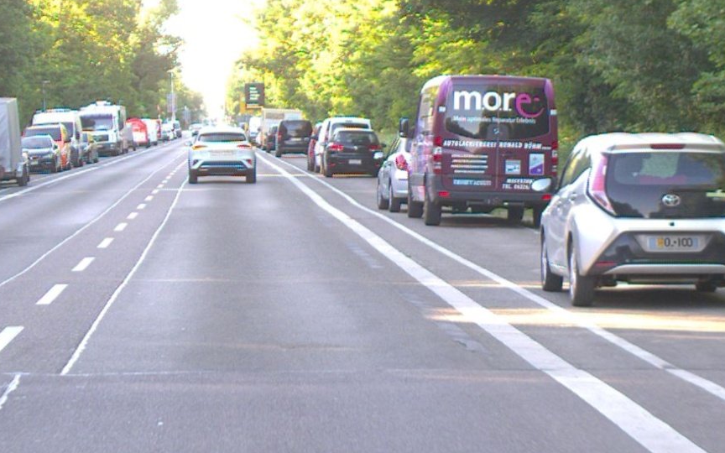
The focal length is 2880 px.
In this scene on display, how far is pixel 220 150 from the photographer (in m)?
76.0

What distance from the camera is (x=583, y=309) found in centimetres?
2370

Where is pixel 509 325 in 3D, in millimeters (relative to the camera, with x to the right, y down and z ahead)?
(1102, 741, 21600)

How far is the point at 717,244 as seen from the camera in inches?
943

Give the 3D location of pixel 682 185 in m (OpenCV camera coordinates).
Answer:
(2.68, -0.34, 24.20)

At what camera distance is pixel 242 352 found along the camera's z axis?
63.4ft

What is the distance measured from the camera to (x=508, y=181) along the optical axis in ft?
144

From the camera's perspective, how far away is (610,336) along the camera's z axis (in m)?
20.6

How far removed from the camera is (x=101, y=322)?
2229cm

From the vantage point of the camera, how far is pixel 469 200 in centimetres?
4493

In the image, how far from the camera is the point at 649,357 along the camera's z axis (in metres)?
19.0
